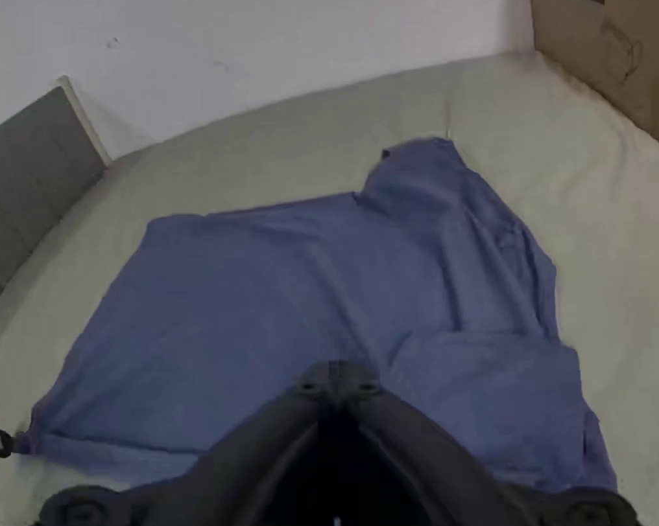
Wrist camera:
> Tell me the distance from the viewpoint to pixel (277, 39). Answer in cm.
Roughly 90.0 centimeters
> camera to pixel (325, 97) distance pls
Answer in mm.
Roughly 929 millimeters
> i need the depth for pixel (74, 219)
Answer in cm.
Roughly 89.5 centimeters
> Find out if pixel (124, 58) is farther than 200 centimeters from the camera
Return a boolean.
False
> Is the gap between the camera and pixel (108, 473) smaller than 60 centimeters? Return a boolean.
True
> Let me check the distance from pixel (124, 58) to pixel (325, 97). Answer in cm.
Roughly 69.0 centimeters
